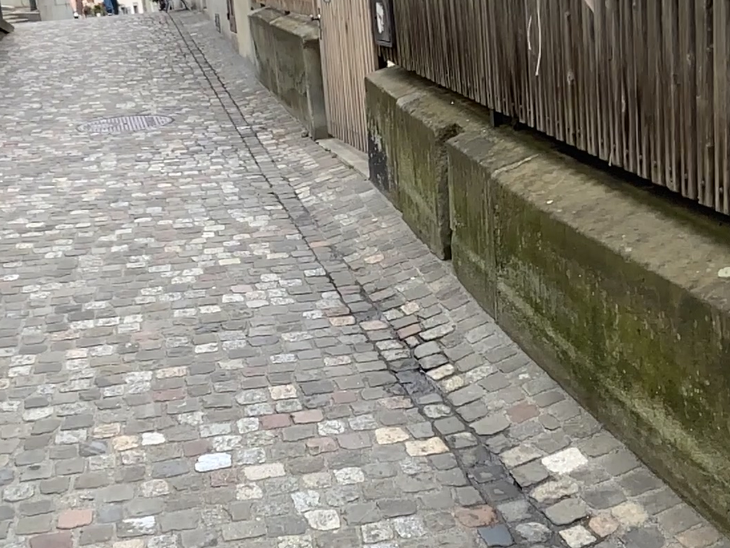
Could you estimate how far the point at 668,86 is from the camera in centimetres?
276

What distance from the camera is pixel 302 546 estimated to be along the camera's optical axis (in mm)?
2687

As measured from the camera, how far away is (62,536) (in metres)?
2.77

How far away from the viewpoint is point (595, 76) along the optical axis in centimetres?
319

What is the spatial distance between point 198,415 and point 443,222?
5.02 feet

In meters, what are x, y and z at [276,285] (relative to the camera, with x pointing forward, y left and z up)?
(4.56, 0.36, -0.05)

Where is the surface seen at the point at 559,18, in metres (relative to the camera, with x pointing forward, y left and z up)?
(3.36, -0.59, 0.78)

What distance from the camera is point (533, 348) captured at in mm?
3574

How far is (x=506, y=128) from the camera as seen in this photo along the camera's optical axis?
4.13 metres

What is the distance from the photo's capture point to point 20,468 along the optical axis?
3144 millimetres

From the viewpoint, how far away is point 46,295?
15.1 feet

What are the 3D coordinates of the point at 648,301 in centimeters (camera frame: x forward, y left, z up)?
(271, -69, -7)

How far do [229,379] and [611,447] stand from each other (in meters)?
1.29

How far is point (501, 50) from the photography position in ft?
12.8
